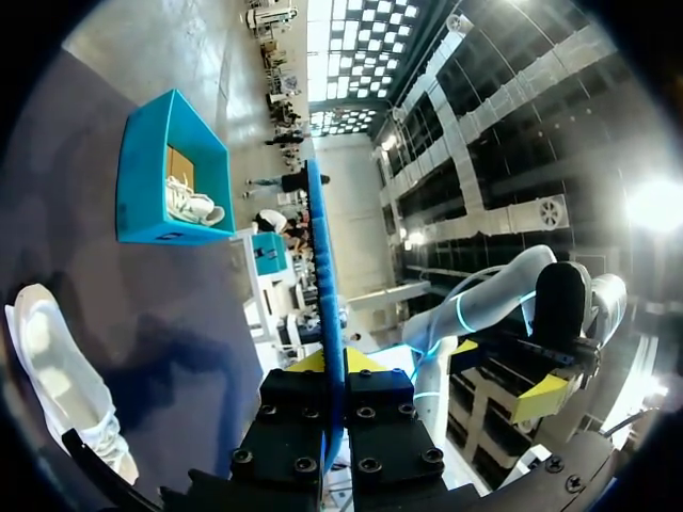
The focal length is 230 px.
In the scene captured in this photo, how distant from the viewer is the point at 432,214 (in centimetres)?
744.9

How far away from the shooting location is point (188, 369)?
419mm

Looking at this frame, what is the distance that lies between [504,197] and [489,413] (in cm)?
669.4

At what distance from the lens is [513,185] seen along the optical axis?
4232mm

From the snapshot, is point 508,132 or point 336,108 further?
point 336,108

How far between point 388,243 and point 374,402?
8925 mm

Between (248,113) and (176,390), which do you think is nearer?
(176,390)

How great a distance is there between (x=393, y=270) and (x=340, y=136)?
6.058 metres

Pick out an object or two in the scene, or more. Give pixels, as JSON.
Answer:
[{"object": "shoe", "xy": [53, 373]}, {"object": "insole", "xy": [326, 267]}]

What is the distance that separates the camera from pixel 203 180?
2.019 ft

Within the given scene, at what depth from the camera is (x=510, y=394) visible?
422.4cm

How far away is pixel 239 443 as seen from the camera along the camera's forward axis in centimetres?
49.5

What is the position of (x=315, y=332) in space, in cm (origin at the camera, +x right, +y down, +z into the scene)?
(-45.1, 132.5, 406.8)

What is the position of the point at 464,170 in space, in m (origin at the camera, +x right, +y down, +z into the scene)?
(3.692, -2.693, 5.528)

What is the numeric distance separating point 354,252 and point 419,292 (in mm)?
2914

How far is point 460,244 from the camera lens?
649.0cm

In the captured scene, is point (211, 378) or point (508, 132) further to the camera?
point (508, 132)

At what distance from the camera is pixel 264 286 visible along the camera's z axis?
1553 millimetres
